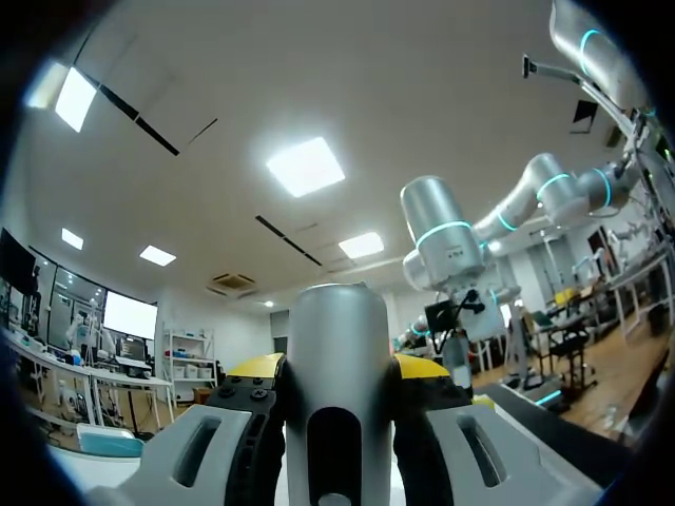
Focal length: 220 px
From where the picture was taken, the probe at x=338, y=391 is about 0.08 metres away.
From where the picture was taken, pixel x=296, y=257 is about 3.60 metres away.
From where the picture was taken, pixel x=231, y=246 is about 3.01 metres away.
